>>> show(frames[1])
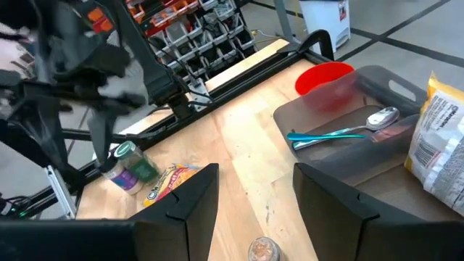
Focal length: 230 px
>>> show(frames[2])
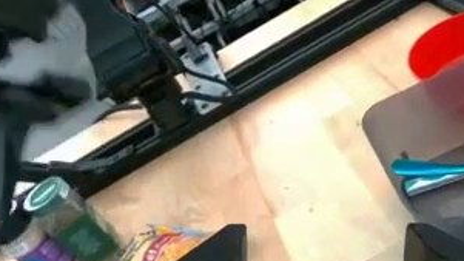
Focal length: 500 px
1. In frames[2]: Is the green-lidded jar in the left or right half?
Left.
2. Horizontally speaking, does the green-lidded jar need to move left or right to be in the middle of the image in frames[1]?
Right.
